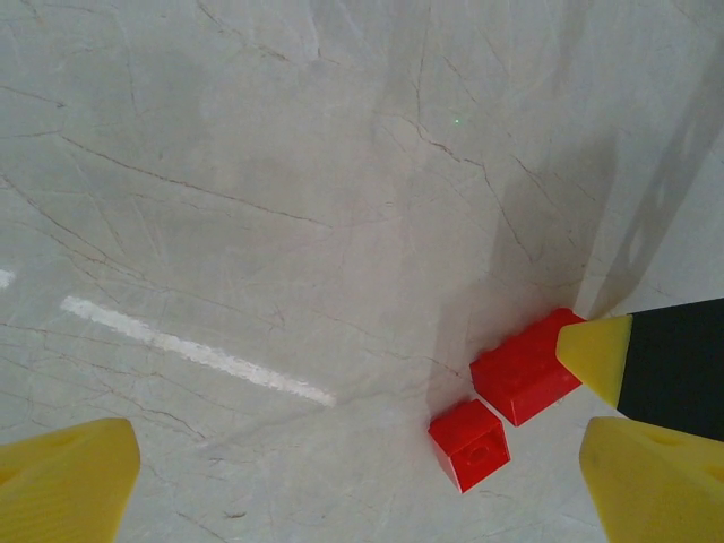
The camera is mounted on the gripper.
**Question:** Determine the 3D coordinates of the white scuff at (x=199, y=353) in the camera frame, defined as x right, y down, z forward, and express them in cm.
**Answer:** (-5.8, 3.0, 16.6)

